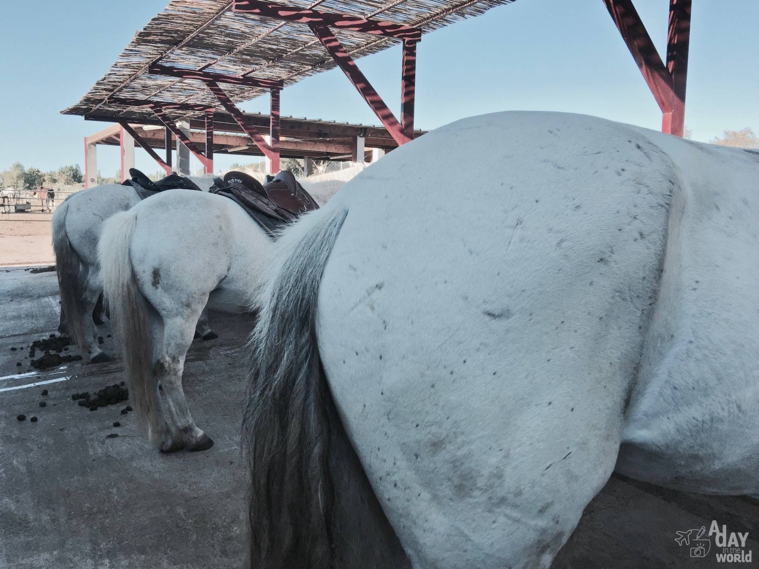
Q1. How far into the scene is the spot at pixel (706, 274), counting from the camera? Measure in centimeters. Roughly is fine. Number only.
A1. 137

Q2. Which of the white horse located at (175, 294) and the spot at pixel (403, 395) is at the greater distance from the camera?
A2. white horse located at (175, 294)

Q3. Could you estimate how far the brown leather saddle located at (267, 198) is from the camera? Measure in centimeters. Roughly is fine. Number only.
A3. 355

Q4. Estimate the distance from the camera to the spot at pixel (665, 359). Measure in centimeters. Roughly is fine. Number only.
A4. 137

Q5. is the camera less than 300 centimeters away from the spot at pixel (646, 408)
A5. Yes

